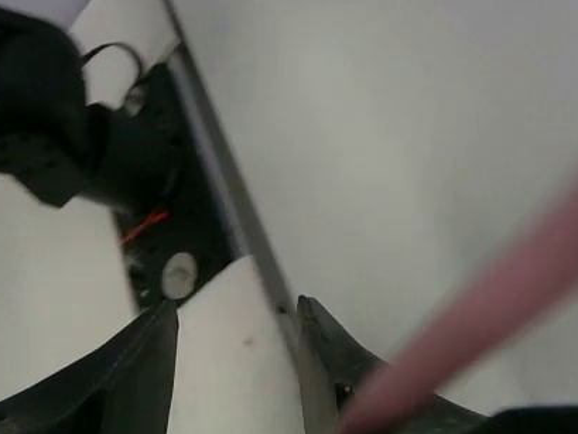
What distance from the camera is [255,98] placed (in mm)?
348

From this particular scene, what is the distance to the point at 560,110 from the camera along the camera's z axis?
219 millimetres

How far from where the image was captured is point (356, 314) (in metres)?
0.255

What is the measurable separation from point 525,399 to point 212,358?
0.552ft

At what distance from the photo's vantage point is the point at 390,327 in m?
0.241

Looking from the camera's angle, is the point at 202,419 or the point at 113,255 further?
the point at 113,255

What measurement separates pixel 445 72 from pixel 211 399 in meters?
0.204

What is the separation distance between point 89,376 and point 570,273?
0.164 metres

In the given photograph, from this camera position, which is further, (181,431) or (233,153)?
(233,153)

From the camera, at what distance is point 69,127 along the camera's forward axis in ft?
0.962

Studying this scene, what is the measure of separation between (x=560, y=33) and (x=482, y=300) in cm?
11.1

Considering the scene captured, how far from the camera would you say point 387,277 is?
0.250 meters

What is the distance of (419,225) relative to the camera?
246 mm

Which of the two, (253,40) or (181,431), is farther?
(253,40)

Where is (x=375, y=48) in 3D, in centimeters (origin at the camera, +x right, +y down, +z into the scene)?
(4.4, -8.6, 29.2)

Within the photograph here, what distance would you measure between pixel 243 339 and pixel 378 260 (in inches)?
3.49

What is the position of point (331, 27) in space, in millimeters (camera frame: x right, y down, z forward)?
(23, -106, 318)

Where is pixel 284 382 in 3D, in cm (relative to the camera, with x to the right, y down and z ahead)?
(-0.2, 8.1, 26.9)

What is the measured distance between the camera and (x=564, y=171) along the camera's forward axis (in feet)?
0.695

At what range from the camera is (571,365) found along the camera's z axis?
192 millimetres

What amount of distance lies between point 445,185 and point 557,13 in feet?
0.262

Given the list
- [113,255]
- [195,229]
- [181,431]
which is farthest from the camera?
[113,255]

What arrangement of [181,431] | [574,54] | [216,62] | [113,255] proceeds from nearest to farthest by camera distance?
[574,54]
[181,431]
[216,62]
[113,255]
